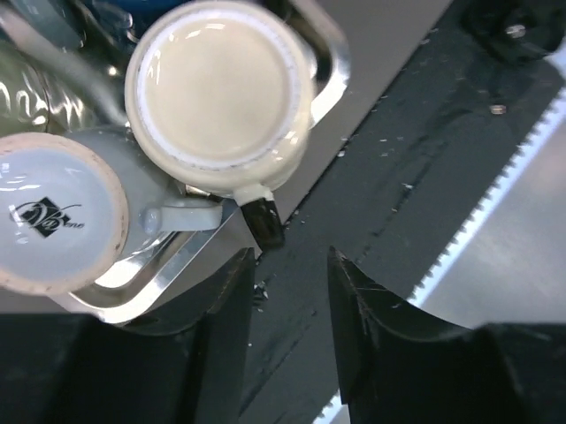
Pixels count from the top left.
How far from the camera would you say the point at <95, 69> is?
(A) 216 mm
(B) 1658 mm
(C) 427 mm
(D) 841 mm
A
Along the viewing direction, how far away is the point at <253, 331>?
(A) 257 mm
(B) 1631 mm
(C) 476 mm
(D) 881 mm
A
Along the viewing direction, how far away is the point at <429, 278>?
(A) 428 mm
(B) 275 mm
B
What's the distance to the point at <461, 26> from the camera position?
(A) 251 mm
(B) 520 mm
A
